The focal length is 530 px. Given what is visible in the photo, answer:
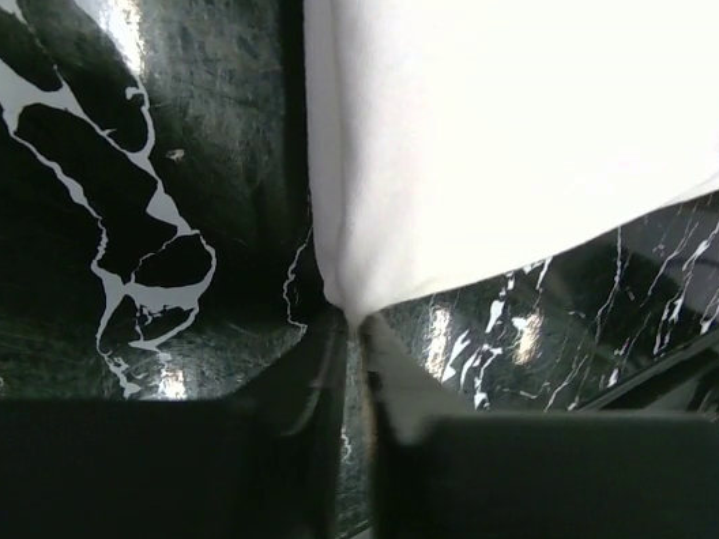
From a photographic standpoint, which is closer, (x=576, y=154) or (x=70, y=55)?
(x=70, y=55)

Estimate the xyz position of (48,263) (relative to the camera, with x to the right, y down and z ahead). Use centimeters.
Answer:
(-6.1, -0.1, 10.3)

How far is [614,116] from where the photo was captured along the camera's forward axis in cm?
18.1

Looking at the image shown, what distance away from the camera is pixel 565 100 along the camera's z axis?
0.16 metres

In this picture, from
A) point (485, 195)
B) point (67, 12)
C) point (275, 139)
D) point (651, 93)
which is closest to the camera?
point (67, 12)

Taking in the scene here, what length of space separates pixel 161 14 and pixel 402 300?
0.322 ft

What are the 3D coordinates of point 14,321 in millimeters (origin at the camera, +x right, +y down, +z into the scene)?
(-68, 10, 104)

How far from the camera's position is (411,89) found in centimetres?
12.6

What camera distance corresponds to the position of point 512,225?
0.18m

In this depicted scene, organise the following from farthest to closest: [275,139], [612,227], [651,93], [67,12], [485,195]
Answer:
[612,227], [651,93], [485,195], [275,139], [67,12]

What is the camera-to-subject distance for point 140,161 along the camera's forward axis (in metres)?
0.10

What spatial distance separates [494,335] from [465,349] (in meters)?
0.02

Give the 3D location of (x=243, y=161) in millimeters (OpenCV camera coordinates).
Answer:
(-25, -24, 115)

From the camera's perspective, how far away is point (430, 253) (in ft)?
0.52

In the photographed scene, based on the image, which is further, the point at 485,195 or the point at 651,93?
the point at 651,93

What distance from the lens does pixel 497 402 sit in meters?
0.23

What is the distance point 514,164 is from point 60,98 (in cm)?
12.3

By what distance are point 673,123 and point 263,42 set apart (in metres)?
0.17

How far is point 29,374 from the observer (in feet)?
0.36

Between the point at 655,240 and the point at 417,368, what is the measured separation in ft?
0.66

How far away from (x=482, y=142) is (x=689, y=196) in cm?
14.7

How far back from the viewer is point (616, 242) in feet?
0.75

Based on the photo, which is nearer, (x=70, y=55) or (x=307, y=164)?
(x=70, y=55)
